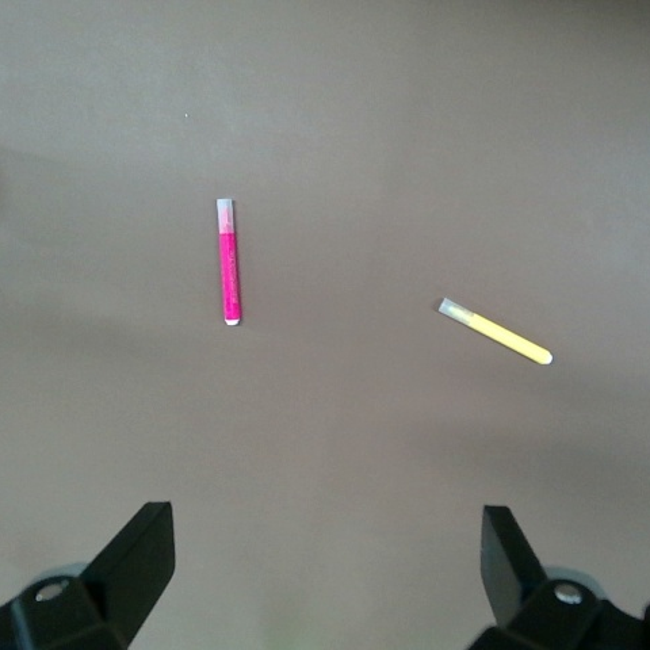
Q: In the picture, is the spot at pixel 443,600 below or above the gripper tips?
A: In the picture, the spot at pixel 443,600 is below the gripper tips.
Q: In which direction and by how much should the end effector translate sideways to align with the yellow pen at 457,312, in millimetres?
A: Just about 107 millimetres to the right.
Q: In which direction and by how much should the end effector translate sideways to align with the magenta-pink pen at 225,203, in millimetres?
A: Just about 134 millimetres to the left.
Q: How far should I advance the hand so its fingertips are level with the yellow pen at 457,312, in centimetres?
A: Around 39.7 centimetres to go.
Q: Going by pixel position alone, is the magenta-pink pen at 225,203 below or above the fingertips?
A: In the shot, the magenta-pink pen at 225,203 is above the fingertips.
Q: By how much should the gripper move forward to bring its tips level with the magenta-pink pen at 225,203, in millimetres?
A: About 396 millimetres along the axis.
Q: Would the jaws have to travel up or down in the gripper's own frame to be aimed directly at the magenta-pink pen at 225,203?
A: It's up in the gripper's frame.
